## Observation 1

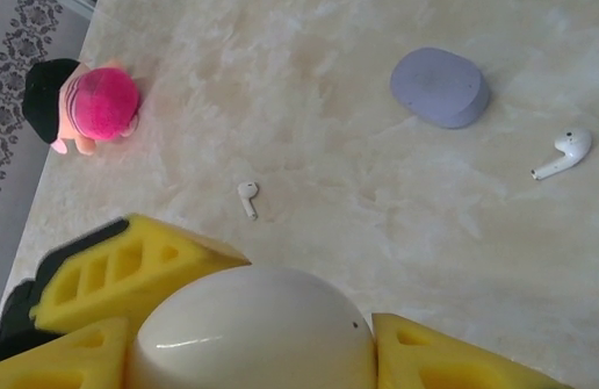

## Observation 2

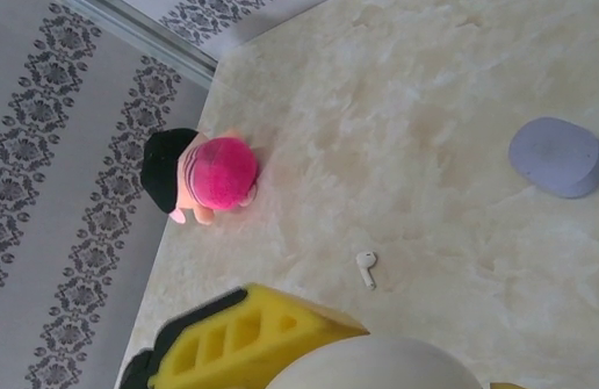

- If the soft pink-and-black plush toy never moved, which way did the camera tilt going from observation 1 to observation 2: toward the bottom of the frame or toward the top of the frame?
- toward the top of the frame
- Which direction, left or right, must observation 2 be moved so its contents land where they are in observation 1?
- left
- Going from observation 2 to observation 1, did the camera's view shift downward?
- yes
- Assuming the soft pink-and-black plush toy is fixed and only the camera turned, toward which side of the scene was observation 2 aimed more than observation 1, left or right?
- left
